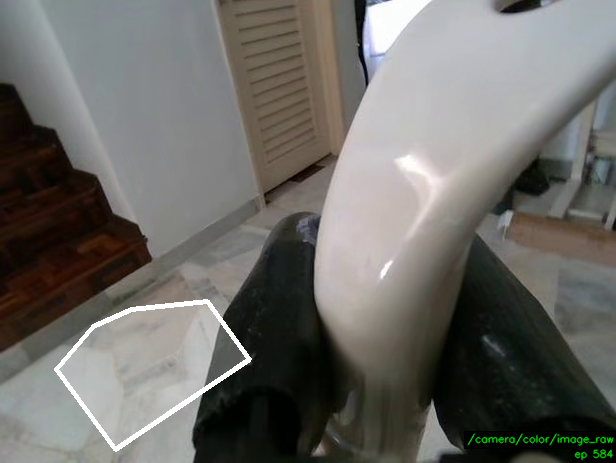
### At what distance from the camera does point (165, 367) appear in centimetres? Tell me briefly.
The camera is separated from point (165, 367) by 105.5 cm.

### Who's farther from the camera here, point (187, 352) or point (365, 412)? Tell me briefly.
Measured from the camera, the farther of point (187, 352) and point (365, 412) is point (187, 352).

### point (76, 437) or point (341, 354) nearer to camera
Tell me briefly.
Of the two, point (76, 437) and point (341, 354), the one nearest the camera is point (341, 354).

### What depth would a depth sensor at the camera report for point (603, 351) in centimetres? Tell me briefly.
Relative to the camera, point (603, 351) sits at a depth of 87.1 cm.

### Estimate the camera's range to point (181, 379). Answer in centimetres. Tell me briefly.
Point (181, 379) has a depth from the camera of 101.3 cm.

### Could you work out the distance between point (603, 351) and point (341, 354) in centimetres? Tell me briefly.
Point (341, 354) lies at a distance from point (603, 351) of about 107.8 cm.

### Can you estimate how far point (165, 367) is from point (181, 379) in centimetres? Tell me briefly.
The segment joining point (181, 379) and point (165, 367) has a length of 7.4 cm.

